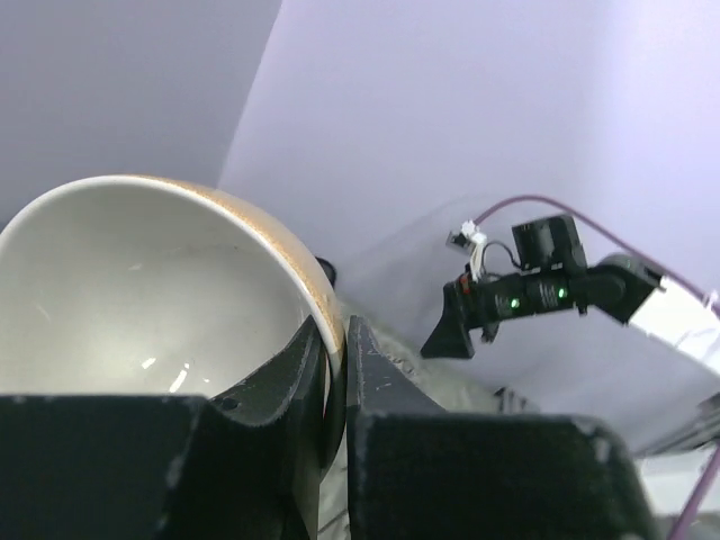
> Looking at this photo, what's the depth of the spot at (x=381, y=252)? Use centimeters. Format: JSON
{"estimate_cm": 84.7}
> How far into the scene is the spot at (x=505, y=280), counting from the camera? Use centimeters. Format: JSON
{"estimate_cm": 56.8}
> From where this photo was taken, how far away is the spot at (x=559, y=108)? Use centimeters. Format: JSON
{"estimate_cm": 64.4}
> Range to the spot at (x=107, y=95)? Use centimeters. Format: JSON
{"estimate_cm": 47.5}
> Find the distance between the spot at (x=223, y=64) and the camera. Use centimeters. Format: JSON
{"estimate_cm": 64.2}
